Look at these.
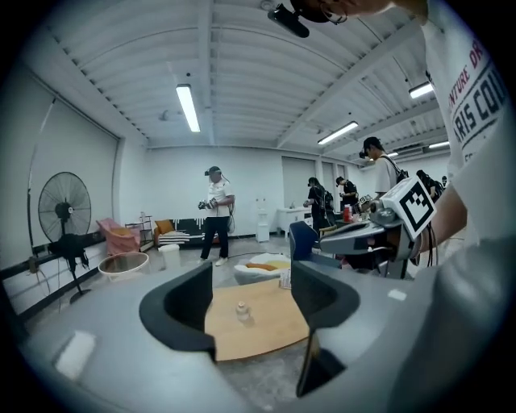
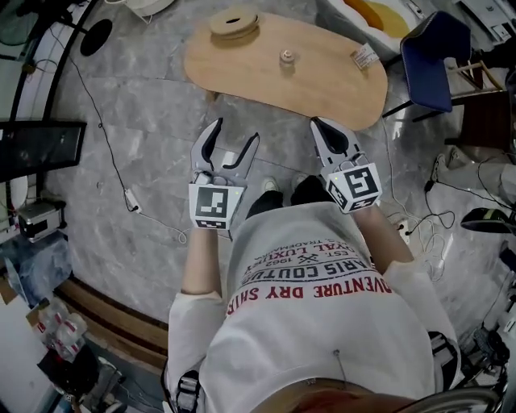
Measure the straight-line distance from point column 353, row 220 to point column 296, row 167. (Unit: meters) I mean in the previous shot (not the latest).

Around 3.28 metres, point to point.

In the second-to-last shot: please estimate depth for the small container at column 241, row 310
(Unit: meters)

I'd estimate 0.52 metres.

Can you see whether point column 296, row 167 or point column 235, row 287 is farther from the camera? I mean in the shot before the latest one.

Point column 296, row 167, it's more distant.

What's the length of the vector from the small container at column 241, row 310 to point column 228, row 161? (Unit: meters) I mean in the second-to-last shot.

Straight line: 3.59 metres.

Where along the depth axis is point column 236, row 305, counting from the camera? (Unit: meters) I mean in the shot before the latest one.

Depth: 0.61 metres.

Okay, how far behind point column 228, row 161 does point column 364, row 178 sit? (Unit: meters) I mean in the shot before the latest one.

About 1.64 metres.

